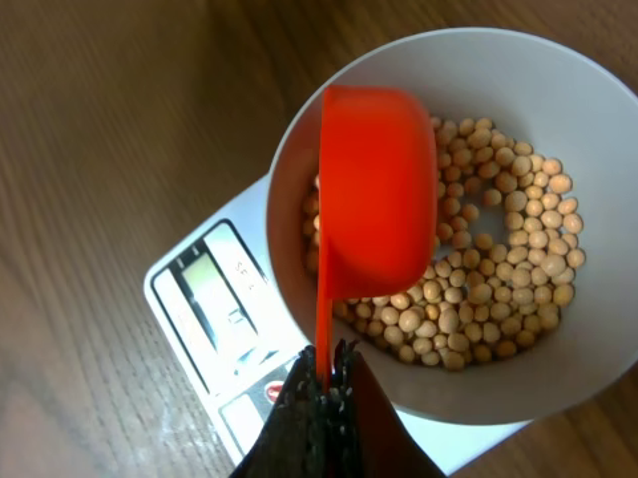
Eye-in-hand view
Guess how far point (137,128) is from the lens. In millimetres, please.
259 millimetres
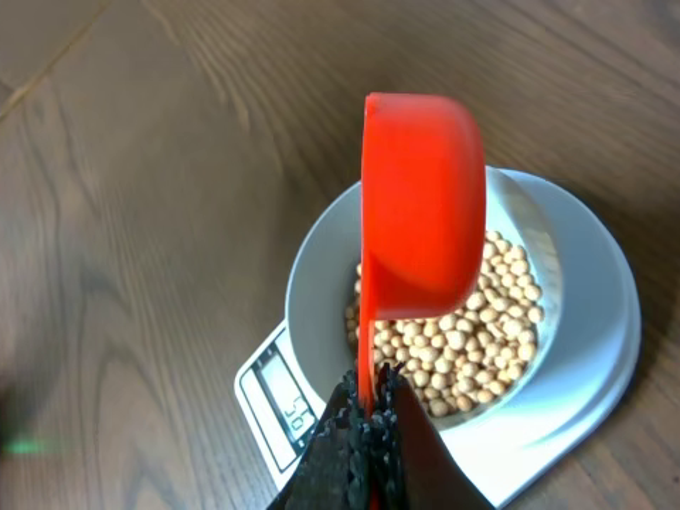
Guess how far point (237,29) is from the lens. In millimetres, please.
510 millimetres
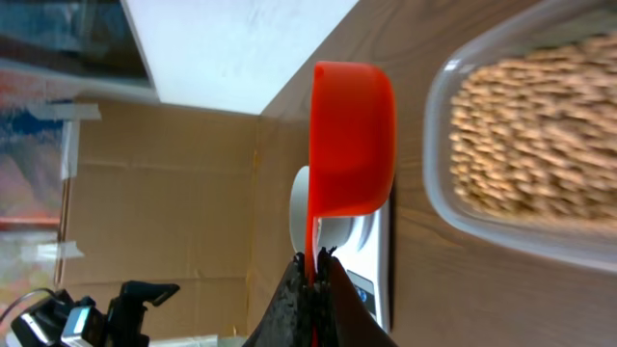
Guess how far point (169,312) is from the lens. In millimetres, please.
1067 millimetres
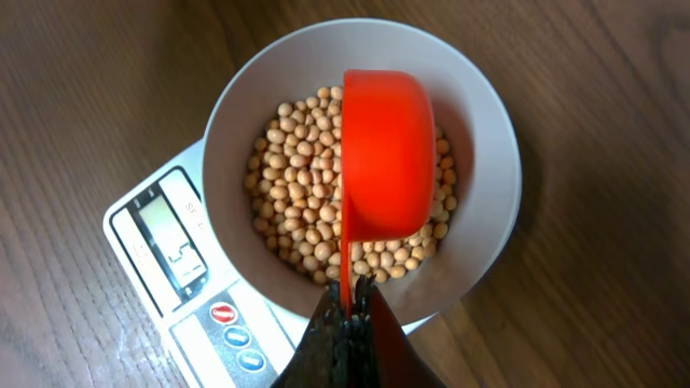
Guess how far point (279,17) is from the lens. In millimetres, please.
238 millimetres
